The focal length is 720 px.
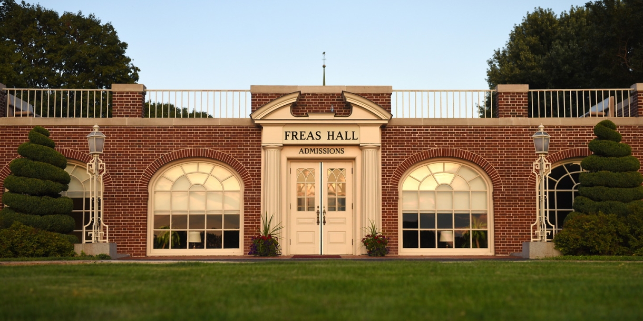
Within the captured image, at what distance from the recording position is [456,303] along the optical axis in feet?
21.2

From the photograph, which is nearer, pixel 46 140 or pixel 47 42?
pixel 46 140

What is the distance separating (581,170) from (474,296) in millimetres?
12022

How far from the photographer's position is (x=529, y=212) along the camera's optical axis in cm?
1764

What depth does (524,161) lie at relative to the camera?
17.8 m

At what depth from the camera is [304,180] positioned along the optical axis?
1780 centimetres

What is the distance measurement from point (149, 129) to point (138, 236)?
263 centimetres

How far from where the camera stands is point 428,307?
630cm

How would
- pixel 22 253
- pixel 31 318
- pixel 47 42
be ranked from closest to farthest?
pixel 31 318 < pixel 22 253 < pixel 47 42

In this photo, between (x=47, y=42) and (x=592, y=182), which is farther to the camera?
(x=47, y=42)

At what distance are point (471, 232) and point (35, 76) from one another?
2454 cm

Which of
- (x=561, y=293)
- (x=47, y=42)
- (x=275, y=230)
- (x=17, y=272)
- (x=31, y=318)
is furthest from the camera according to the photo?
(x=47, y=42)

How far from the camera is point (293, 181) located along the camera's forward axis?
17.8 meters

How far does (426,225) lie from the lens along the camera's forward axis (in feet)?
58.7

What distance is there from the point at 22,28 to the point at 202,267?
97.3 ft

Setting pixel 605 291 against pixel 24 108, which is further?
pixel 24 108

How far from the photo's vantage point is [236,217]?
17.8 meters

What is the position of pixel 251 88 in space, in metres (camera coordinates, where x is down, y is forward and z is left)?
(-1.80, 18.03, 1.75)

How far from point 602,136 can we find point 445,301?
11.2 metres

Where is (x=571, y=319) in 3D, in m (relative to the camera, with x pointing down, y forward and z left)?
(1.26, 5.73, -1.98)

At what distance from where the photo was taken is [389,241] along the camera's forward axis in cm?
1750

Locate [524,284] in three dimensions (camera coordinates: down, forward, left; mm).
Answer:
(1350, 7875, -2210)

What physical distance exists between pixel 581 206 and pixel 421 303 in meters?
10.6
